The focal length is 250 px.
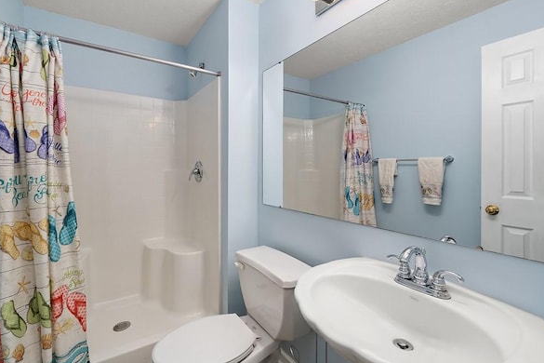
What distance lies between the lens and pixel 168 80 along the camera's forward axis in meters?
2.32

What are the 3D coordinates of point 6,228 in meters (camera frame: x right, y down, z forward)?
(-1.14, 0.20, 1.08)

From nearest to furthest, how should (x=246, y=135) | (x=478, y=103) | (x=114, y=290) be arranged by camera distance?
(x=478, y=103) < (x=246, y=135) < (x=114, y=290)

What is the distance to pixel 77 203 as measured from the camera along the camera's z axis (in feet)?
6.37

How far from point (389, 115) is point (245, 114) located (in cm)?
94

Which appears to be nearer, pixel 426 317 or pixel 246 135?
pixel 426 317

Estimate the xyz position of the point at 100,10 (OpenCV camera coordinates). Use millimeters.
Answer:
(-1239, -1236, 1786)

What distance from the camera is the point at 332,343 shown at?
598mm

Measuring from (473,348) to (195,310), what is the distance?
1.72 metres

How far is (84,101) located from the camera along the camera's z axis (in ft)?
6.38

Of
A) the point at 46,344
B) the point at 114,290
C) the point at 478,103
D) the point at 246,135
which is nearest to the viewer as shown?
the point at 478,103

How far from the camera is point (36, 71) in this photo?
1.17 m

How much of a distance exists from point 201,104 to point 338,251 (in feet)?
4.88

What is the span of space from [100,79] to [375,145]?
218 centimetres

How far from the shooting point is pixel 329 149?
1.25 meters

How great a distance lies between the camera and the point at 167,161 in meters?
2.32

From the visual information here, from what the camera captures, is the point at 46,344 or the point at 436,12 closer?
the point at 436,12

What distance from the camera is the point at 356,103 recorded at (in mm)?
1092

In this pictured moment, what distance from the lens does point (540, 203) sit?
0.64 m

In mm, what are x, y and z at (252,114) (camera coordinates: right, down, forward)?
(-132, -447, 1679)

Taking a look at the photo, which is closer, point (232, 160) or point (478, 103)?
point (478, 103)

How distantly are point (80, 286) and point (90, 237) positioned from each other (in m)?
0.85

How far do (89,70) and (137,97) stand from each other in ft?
1.22
